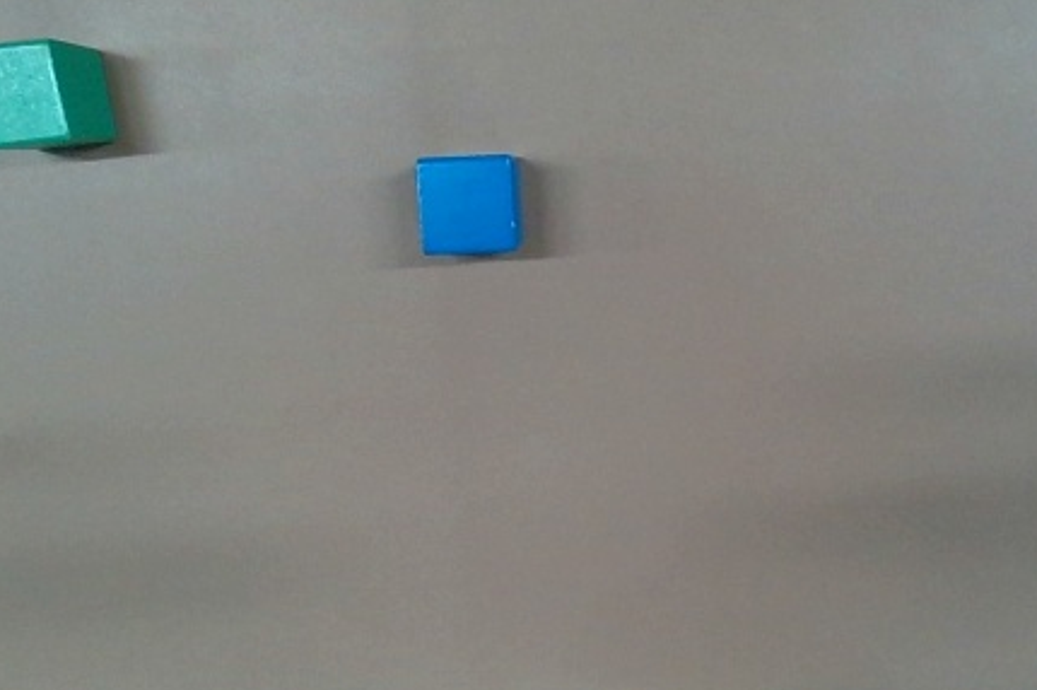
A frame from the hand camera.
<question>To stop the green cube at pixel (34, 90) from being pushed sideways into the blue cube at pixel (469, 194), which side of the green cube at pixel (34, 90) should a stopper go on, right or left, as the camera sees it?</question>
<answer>right</answer>
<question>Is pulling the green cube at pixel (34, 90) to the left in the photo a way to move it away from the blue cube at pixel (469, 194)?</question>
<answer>yes</answer>
